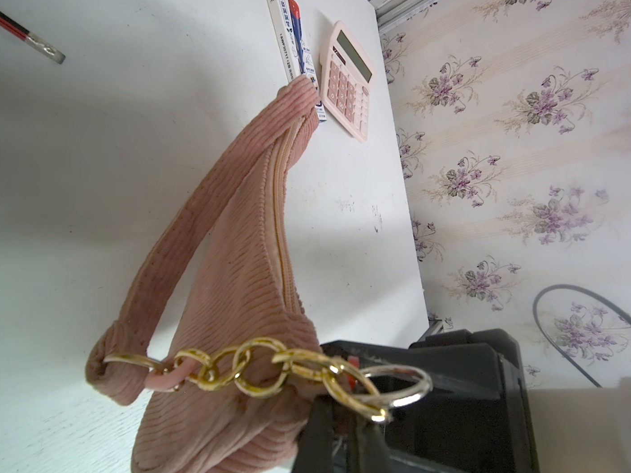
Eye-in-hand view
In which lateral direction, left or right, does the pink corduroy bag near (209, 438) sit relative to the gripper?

left

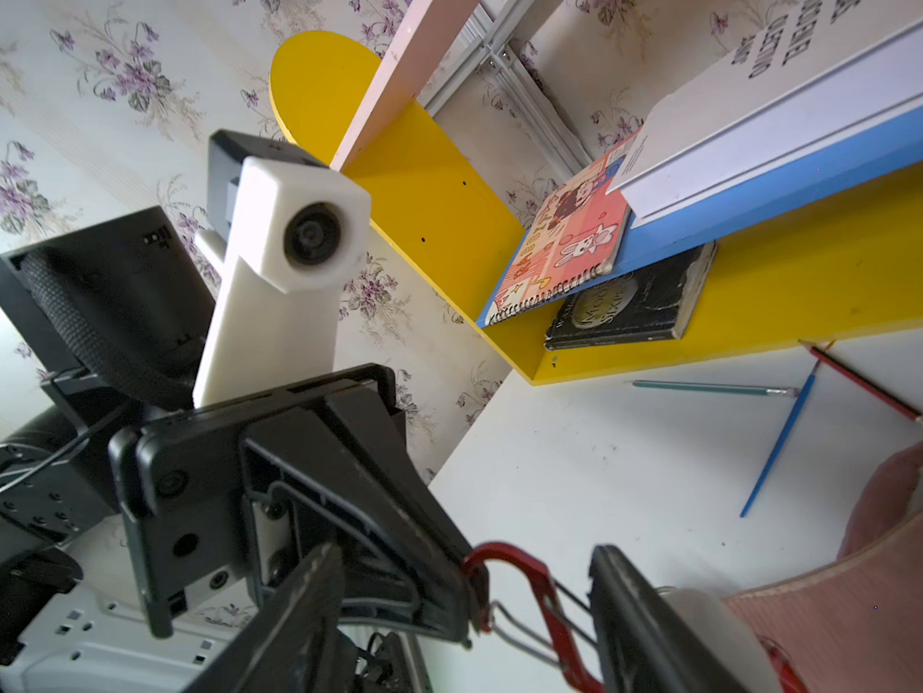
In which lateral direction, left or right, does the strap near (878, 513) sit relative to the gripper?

right

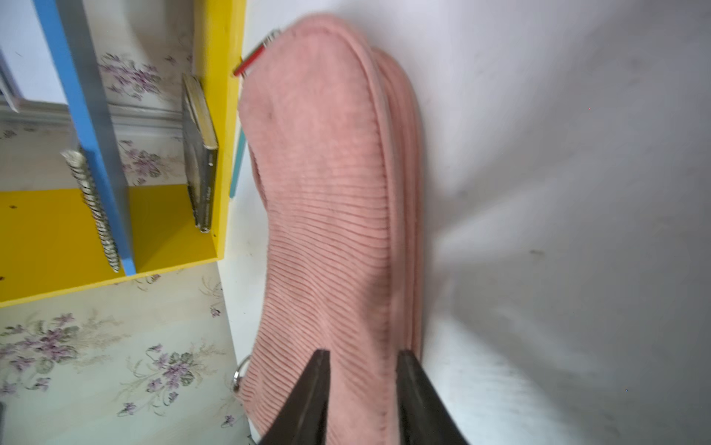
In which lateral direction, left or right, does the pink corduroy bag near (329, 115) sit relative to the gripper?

left

